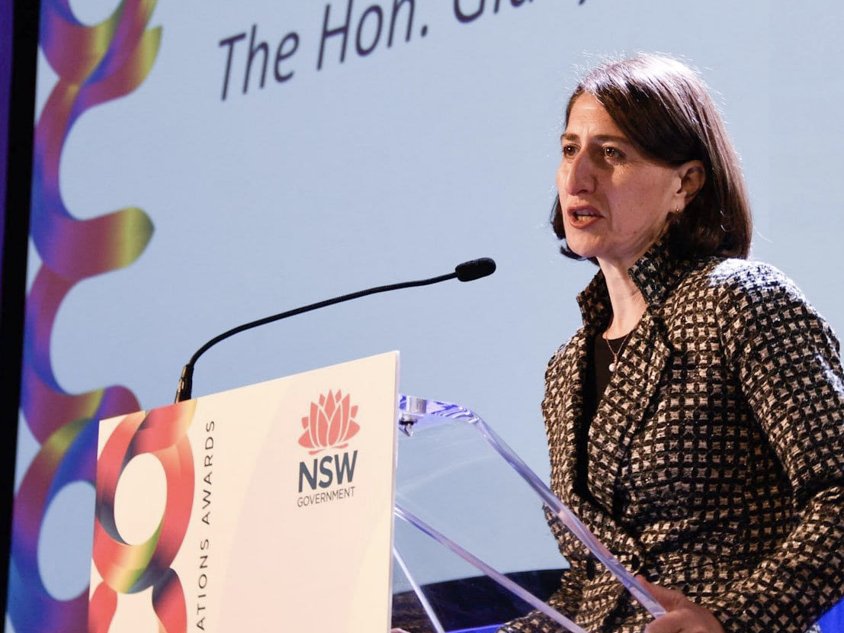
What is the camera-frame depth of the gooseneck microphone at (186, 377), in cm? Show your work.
Opposite edges: (175, 389), (491, 259)
Physical size across the view: about 30.5 cm
Size in the image = sqrt((491 - 175)^2 + (389 - 259)^2) = 342 px
Focal length: about 3490 px
Distance = focal length * physical size / size in the image = 3490 * 30.5 / 342 = 311.2 cm
